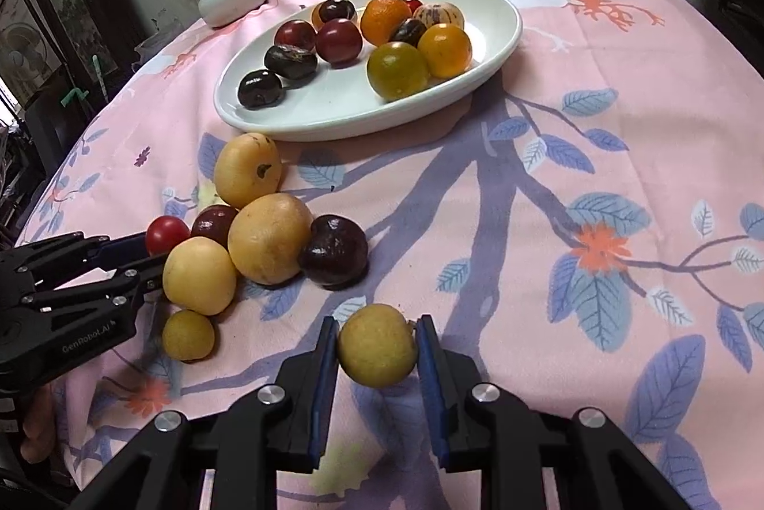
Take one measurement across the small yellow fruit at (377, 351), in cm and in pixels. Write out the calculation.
Actual size: about 2.8 cm
Edges: (373, 303), (381, 389)
Size in pixels = sqrt((381 - 373)^2 + (389 - 303)^2) = 86 px
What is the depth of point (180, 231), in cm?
18.5
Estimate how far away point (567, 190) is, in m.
0.156
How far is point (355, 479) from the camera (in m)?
0.108
